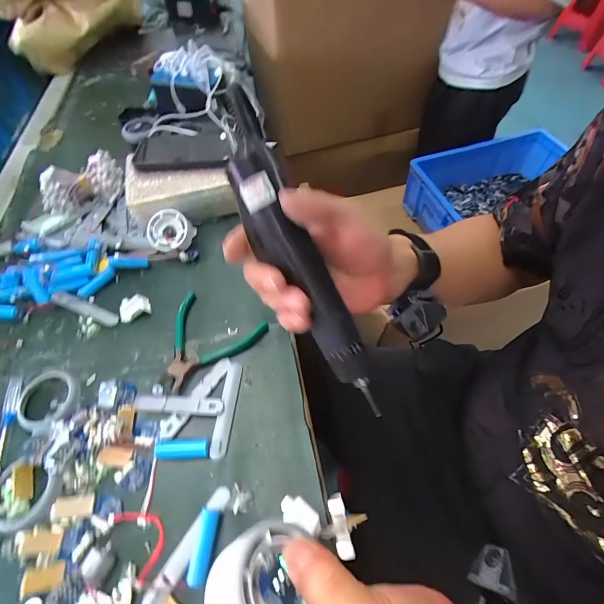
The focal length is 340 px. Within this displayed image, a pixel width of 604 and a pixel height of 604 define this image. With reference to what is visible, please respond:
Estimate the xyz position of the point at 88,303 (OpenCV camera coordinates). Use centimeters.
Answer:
(-26.3, 0.1, 41.7)

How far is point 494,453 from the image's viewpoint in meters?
0.34

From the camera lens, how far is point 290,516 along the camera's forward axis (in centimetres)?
23.6

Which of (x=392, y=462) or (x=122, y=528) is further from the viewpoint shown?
(x=392, y=462)

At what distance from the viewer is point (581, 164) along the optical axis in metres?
0.28

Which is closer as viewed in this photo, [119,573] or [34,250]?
[119,573]

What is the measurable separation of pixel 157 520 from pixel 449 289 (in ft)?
1.20

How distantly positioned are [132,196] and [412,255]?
372mm

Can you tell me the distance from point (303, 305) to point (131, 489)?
23.0cm

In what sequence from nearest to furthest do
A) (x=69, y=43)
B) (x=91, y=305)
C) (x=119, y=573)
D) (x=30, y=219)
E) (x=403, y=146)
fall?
(x=119, y=573) < (x=91, y=305) < (x=30, y=219) < (x=69, y=43) < (x=403, y=146)

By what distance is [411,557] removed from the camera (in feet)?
1.30

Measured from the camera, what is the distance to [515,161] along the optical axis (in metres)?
0.97

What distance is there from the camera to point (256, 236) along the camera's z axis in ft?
0.83

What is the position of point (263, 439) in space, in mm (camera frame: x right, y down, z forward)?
(-38, 135, 334)

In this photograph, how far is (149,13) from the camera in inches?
40.37

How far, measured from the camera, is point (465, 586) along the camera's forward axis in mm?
369

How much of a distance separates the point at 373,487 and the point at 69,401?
1.206 feet

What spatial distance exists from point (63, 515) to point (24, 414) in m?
0.11

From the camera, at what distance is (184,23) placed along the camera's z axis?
96.1 centimetres

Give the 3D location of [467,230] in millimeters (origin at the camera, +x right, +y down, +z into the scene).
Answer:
(196, -85, 403)

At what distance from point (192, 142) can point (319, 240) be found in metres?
0.40

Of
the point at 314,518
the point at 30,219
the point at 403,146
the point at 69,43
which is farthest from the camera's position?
the point at 403,146
